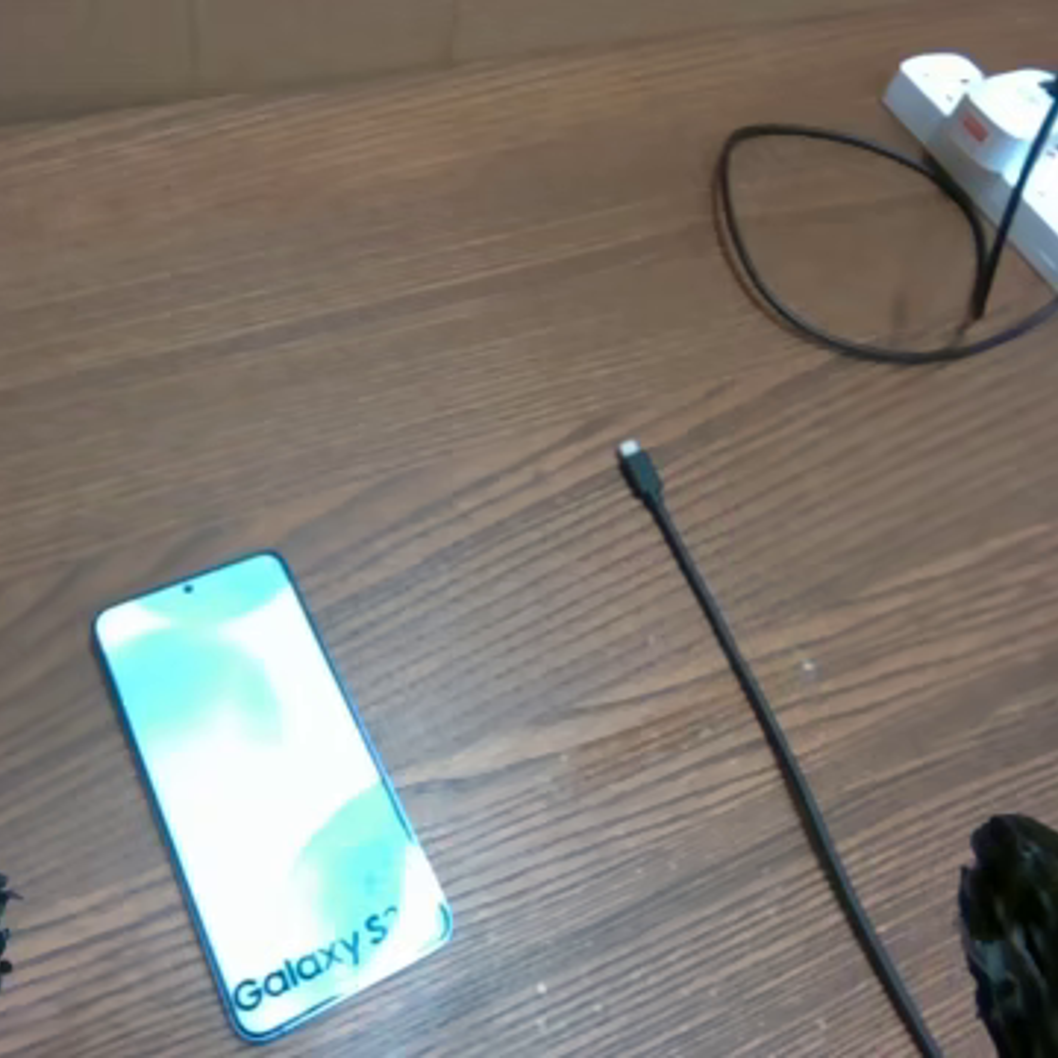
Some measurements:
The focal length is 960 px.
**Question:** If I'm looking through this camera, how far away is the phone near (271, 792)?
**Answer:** 32.8 centimeters

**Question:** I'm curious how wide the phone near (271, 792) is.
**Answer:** 7.6 centimeters

